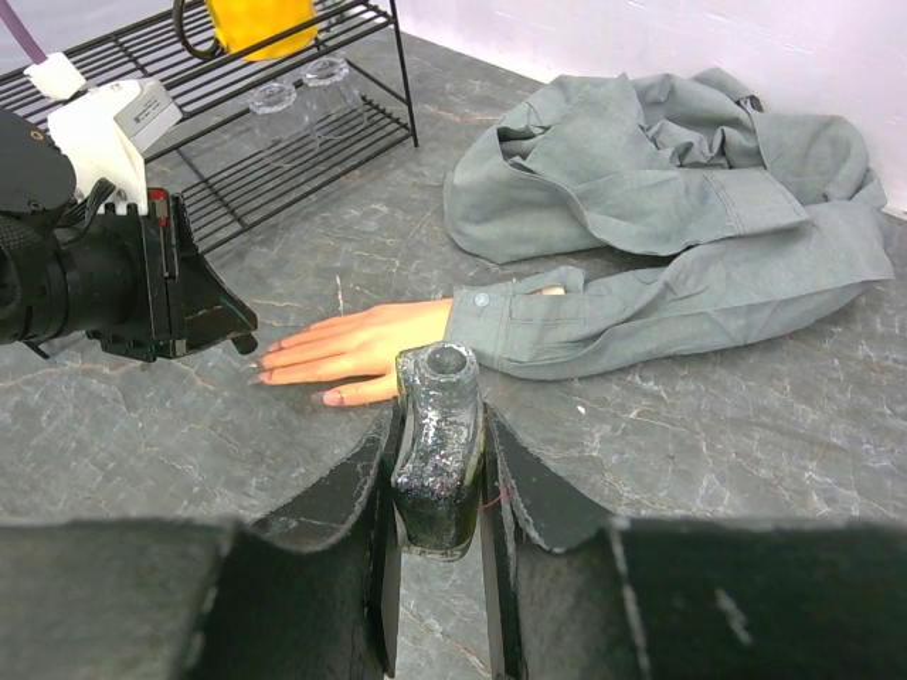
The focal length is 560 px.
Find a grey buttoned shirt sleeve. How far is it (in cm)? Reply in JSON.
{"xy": [669, 166], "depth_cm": 51.9}
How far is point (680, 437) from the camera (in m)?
0.409
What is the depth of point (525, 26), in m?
0.670
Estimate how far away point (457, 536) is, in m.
0.109
